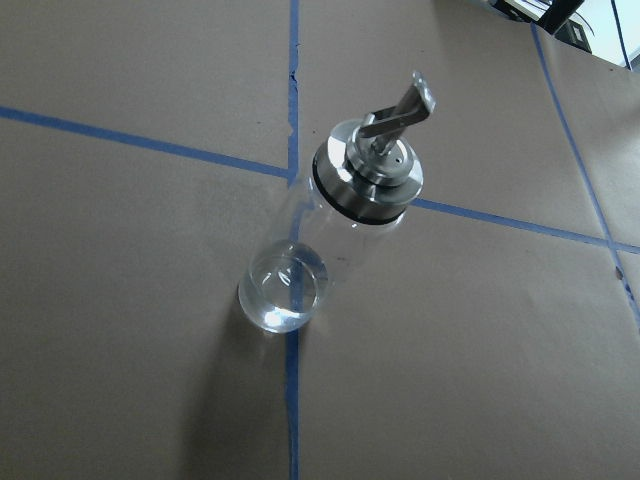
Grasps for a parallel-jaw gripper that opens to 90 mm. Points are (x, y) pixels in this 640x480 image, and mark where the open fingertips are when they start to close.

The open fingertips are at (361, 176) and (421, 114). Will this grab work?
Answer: Yes

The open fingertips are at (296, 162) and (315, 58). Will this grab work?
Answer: No

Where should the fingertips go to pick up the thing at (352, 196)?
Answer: [[333, 87], [437, 172]]

